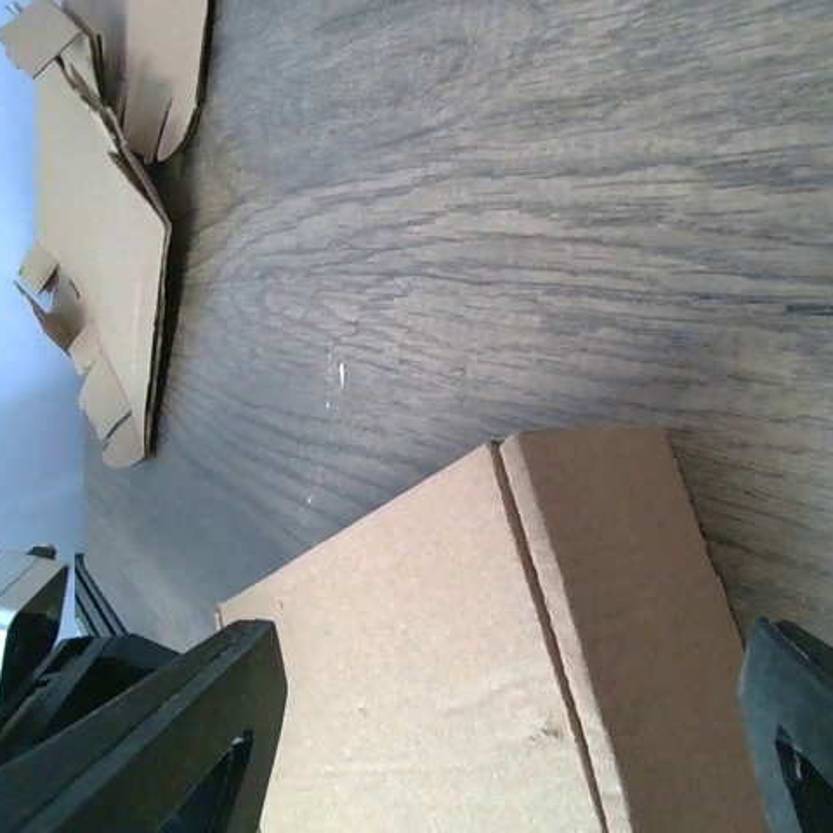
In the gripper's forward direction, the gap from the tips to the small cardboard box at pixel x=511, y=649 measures 0.027 metres.
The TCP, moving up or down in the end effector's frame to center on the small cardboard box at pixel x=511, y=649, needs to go 0.024 metres down.
